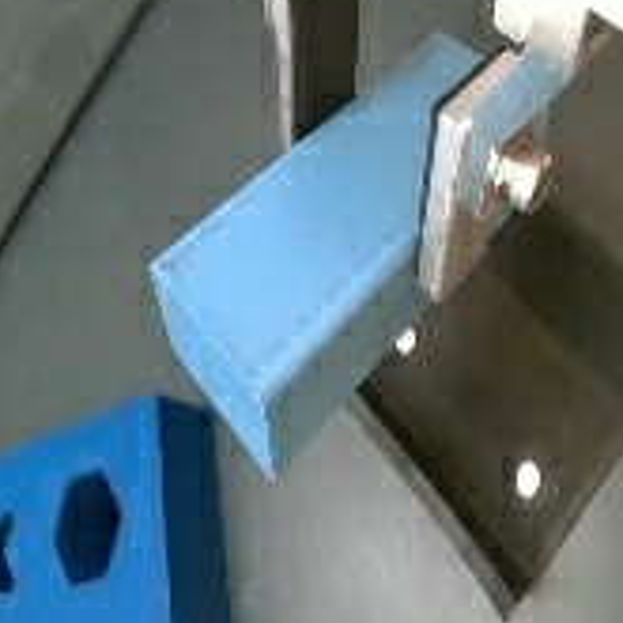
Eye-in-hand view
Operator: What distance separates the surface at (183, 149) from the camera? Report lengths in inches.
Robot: 15.3 inches
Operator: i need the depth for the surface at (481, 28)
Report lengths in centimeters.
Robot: 31.8 centimeters
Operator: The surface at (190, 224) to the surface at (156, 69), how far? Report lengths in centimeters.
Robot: 9.7 centimeters
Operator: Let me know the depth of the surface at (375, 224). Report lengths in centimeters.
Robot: 13.9 centimeters
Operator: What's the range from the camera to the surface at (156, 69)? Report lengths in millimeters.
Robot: 411 millimeters
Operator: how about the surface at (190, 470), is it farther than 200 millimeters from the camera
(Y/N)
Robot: Y
